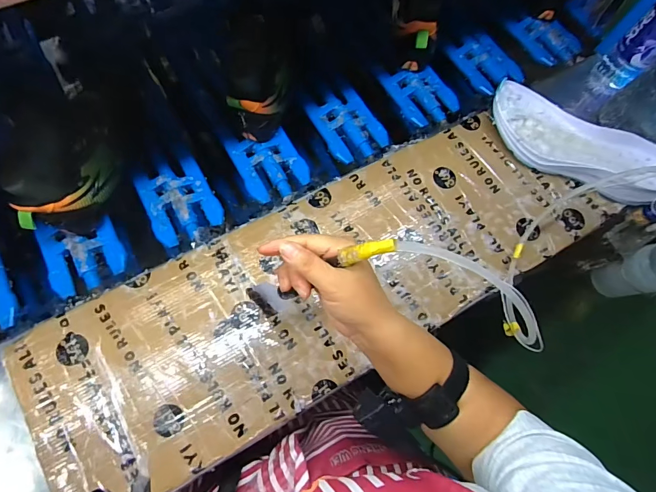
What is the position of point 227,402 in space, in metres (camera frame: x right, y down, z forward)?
(-0.113, 0.176, 0.435)

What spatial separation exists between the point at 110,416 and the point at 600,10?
3.188 ft

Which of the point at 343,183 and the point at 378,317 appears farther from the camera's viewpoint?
the point at 343,183

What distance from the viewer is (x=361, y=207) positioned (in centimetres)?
52.6

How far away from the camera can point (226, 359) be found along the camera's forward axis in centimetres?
44.9

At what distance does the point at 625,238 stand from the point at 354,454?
57.1 cm

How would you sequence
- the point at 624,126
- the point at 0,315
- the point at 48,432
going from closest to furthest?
the point at 48,432, the point at 0,315, the point at 624,126

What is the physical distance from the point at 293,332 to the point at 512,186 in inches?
14.80

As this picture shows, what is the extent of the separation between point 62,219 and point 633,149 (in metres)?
0.783

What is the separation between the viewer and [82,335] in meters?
0.443

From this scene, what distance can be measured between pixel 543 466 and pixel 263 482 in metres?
0.292

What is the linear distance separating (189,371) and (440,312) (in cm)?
31.0

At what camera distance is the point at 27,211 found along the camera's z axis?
0.427 m

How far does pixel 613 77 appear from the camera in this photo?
62.5 cm

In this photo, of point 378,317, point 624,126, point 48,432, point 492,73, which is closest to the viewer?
point 378,317

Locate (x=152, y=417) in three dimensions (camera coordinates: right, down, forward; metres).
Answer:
(-0.192, 0.188, 0.423)

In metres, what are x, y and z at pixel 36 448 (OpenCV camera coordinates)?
(-0.307, 0.214, 0.407)

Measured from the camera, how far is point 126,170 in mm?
547

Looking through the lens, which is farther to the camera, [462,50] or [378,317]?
[462,50]

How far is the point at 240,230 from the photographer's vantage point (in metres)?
0.501

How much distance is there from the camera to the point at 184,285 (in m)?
0.470

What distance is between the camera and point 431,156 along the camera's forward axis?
1.863 feet
